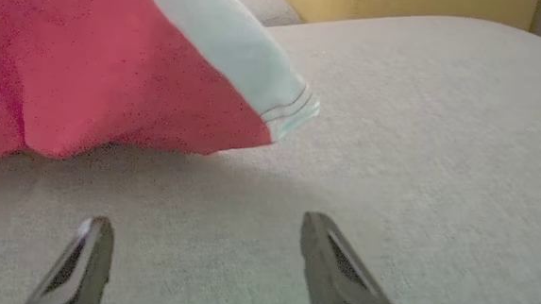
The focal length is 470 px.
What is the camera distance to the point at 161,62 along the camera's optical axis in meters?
0.194

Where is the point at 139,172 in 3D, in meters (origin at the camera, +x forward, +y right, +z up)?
(0.257, -0.074, -0.011)

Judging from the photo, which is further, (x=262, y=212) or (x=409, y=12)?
(x=409, y=12)

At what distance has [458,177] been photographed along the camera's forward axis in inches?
10.69

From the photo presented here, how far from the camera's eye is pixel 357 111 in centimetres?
32.5

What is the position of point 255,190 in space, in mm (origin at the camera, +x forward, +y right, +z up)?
(251, -8, -21)

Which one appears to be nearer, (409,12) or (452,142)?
(452,142)

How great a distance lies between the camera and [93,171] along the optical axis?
0.837 ft

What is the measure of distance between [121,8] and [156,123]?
55 millimetres

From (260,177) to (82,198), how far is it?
9.8 cm

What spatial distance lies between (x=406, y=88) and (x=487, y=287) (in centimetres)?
18.1

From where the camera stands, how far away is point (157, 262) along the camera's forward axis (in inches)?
8.19

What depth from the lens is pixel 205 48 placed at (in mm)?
192

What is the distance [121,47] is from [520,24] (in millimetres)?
711

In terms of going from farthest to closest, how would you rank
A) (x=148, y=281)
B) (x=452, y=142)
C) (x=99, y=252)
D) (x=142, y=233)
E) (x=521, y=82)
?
(x=521, y=82), (x=452, y=142), (x=142, y=233), (x=148, y=281), (x=99, y=252)

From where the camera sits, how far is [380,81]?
371mm

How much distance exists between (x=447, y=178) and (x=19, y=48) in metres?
0.232

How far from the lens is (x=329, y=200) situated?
249 millimetres

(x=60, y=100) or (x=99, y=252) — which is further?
(x=60, y=100)

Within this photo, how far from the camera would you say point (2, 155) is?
24.5 cm

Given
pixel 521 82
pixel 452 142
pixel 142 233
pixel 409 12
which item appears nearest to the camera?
pixel 142 233

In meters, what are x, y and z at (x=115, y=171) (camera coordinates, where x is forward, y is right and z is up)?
(0.256, -0.088, -0.011)

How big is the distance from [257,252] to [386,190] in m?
0.083
